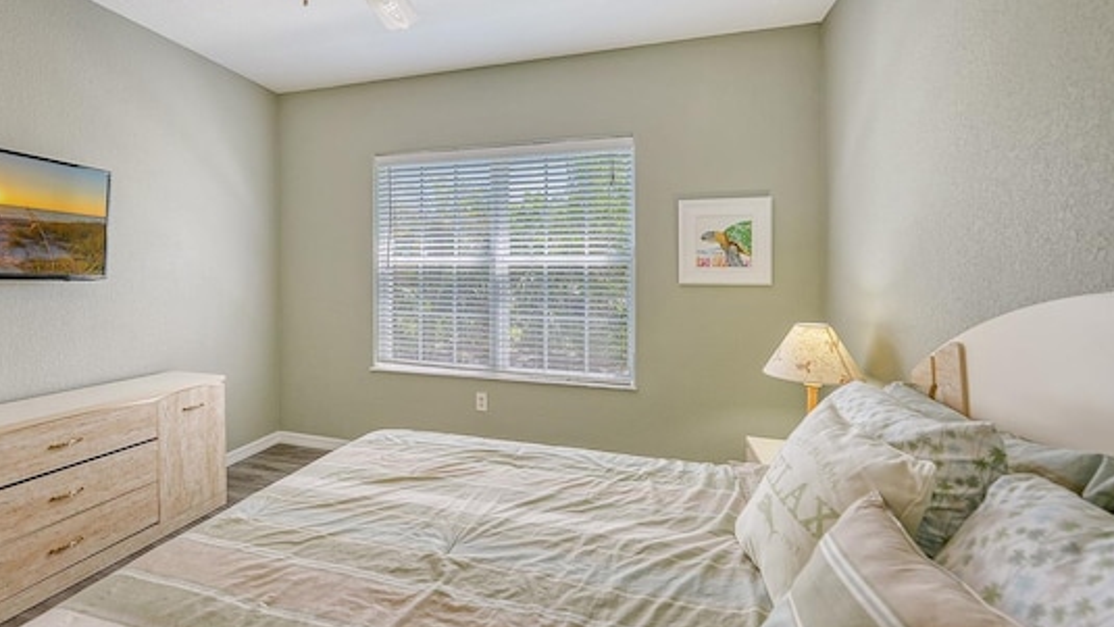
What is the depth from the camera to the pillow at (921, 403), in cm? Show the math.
Edges: (884, 386), (969, 419)
Actual span across the line of sight: about 25.2 cm
Apparent span = sqrt((969 - 884)^2 + (419 - 386)^2) = 91 px
Focal length: about 520 px
Distance from the camera = focal length * actual span / apparent span = 520 * 25.2 / 91 = 144.0 cm
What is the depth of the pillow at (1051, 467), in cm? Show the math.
Edges: (1001, 443), (1102, 465)
Actual span across the line of sight: about 20.1 cm
Apparent span = sqrt((1102 - 1001)^2 + (465 - 443)^2) = 103 px
Distance from the camera = focal length * actual span / apparent span = 520 * 20.1 / 103 = 101.5 cm
